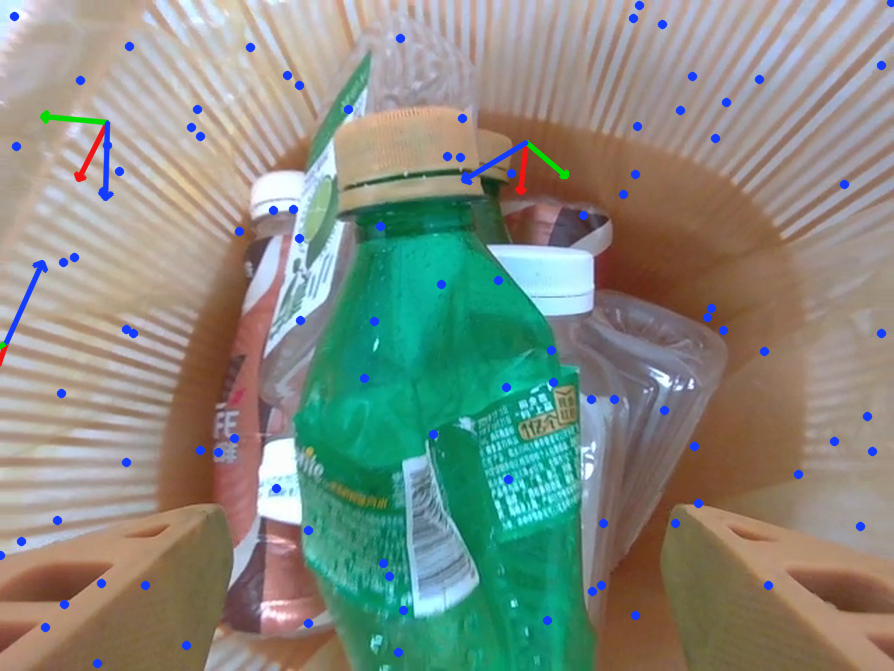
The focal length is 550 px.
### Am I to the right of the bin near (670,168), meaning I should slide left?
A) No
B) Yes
A) No

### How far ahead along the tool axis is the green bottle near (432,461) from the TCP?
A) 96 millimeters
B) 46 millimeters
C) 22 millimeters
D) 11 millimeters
D) 11 millimeters

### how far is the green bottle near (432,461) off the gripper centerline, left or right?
3 millimeters to the left

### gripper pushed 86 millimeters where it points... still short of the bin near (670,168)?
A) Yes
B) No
A) Yes

